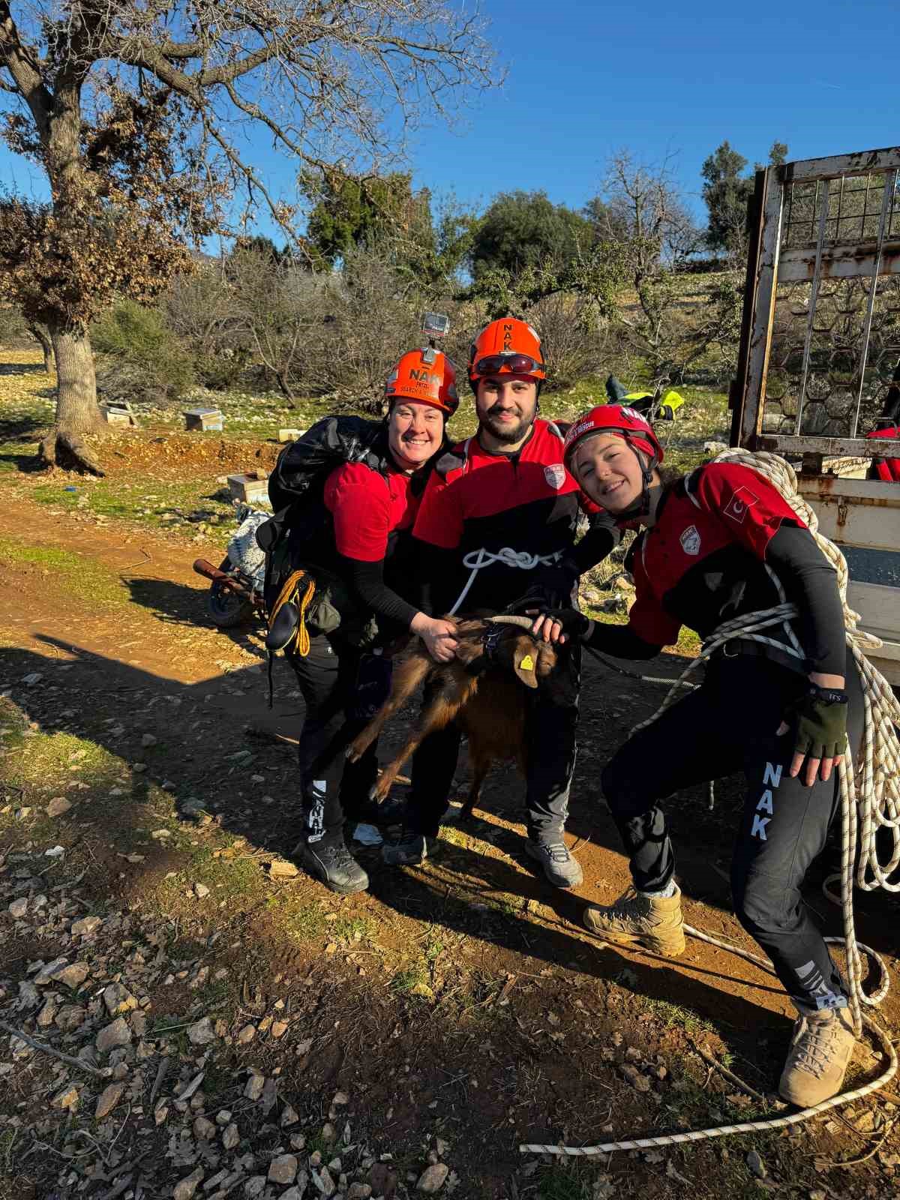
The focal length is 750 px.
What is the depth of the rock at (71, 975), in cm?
292.0
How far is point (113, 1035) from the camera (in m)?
2.672
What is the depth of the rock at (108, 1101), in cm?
243.8
